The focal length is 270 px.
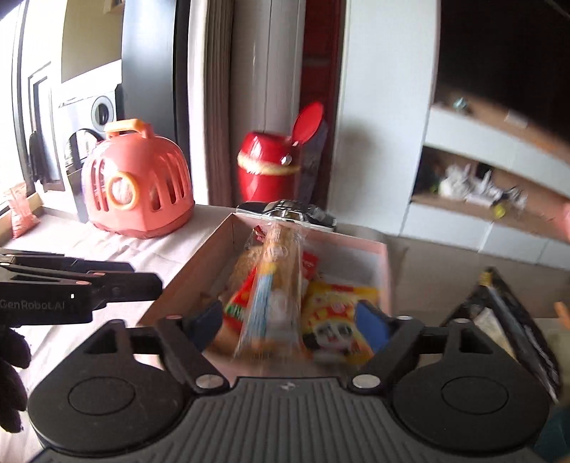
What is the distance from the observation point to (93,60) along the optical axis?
864 millimetres

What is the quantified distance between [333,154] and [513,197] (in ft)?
4.48

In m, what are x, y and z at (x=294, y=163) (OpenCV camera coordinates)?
(0.024, -0.293, 0.968)

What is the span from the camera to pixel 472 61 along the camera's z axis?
0.89 m

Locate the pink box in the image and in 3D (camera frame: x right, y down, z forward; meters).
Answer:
[383,264], at (0.109, 0.026, 0.290)

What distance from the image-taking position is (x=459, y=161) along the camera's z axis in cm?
135.4

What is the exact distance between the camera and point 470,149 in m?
1.10

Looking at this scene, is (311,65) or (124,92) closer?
(124,92)

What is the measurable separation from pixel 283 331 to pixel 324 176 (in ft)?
4.59

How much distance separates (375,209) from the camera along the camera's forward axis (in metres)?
1.42

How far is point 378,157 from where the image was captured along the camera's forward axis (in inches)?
49.82

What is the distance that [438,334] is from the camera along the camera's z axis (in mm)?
77

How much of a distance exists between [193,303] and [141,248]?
0.17 m

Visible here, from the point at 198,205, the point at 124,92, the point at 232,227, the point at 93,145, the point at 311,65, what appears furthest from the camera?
the point at 311,65

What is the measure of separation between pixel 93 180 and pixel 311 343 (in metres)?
0.40

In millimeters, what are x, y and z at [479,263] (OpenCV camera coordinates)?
(1167, 132, 1310)

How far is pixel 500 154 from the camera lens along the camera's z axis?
41.15 inches

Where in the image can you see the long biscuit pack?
(274, 296)

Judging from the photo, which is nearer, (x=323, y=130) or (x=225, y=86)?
(x=225, y=86)
